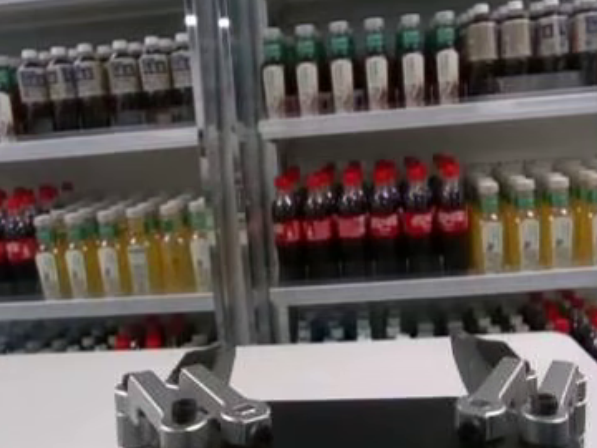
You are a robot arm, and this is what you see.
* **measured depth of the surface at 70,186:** 60 inches.
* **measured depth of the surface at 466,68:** 45 inches.
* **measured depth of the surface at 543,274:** 43 inches.
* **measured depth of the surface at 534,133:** 55 inches.
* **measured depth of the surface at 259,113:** 47 inches.
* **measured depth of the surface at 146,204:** 51 inches.
